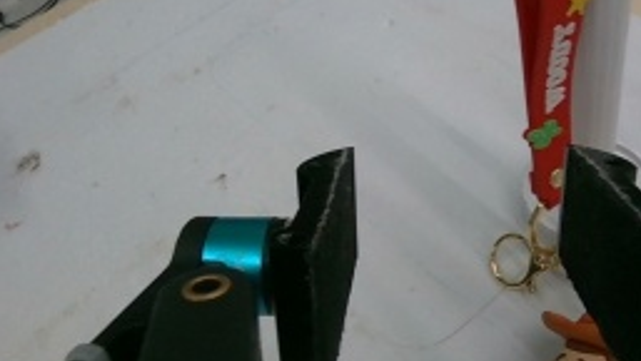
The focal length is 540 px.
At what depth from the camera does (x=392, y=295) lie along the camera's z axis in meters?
0.240

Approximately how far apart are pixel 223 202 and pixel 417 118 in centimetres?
11.8

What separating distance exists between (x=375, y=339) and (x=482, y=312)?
47 millimetres

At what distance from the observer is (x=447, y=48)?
332mm

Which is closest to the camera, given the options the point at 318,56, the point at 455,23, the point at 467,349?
the point at 467,349

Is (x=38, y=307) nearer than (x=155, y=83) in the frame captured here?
Yes

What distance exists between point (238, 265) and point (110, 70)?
0.406 meters

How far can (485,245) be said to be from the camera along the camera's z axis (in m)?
0.239

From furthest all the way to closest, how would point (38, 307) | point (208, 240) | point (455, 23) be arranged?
point (455, 23)
point (38, 307)
point (208, 240)

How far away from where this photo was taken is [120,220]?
33.1 centimetres

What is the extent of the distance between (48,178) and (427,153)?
9.85 inches

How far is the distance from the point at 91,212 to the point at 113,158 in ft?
0.142

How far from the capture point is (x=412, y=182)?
10.85 inches

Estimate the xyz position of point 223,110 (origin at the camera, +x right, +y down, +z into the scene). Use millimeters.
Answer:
(-61, -46, 366)

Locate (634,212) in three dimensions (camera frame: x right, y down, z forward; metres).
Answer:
(0.046, 0.005, 0.073)

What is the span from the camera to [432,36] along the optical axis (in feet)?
1.132

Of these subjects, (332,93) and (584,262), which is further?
(332,93)

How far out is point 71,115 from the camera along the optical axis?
420 mm

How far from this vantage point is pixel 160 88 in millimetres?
406

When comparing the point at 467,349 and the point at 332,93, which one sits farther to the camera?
the point at 332,93

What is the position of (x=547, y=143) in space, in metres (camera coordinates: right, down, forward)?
(0.076, -0.012, 0.172)

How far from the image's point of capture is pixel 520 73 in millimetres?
298

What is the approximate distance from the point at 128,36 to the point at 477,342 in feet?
1.264
